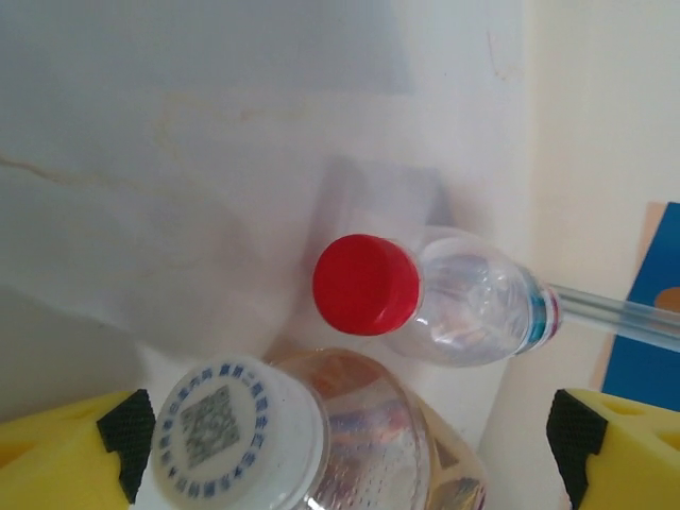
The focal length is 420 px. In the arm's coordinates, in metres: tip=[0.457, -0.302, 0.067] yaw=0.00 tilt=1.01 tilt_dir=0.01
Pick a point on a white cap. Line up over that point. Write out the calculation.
White cap: pixel (239, 435)
Where the gripper would land: (294, 385)
Gap right in the image ≈ -0.025 m
Gap up in the image ≈ 0.011 m, after correcting for the viewing angle (in raw pixels, the point is below the landing spot)
Image right, in the arm's axes = (cos(yaw), sin(yaw)) = (cos(0.00), sin(0.00)) = (1.000, 0.000)
Image up, in the arm's axes = (-sin(yaw), cos(yaw)) = (0.000, 1.000)
Move = gap right × image right + gap up × image up = -0.025 × (1.000, 0.000) + 0.011 × (0.000, 1.000) = (-0.025, 0.011) m
New position = tip + move = (0.457, -0.302) + (-0.025, 0.011) = (0.432, -0.291) m
Distance to move = √((-0.025)² + 0.011²) = 0.027 m
Already lined up (within 0.02 m)? 0.027 ≥ 0.02, so no
